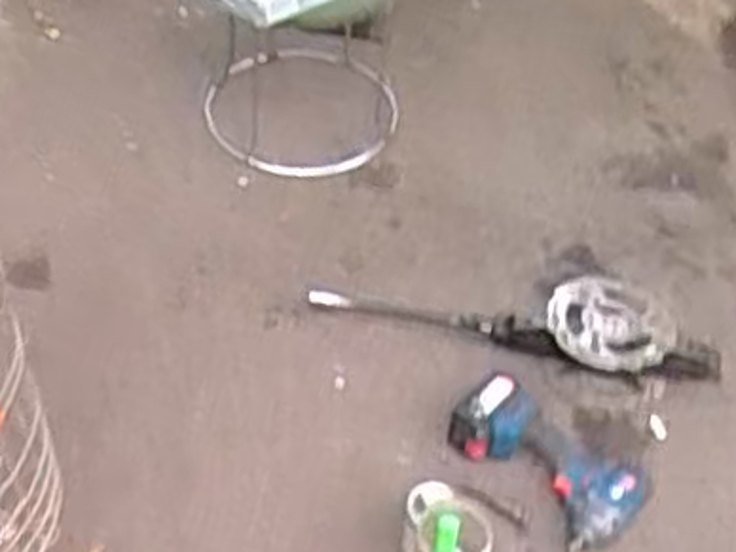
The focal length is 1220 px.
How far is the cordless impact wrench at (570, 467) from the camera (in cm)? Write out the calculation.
Opposite edges: (468, 392), (625, 531)
Physical span across the line of sight: about 28.2 cm
Span in pixels = sqrt((625 - 468)^2 + (531 - 392)^2) = 210 px
Depth = focal length * physical span / span in pixels = 1220 * 28.2 / 210 = 163.8 cm
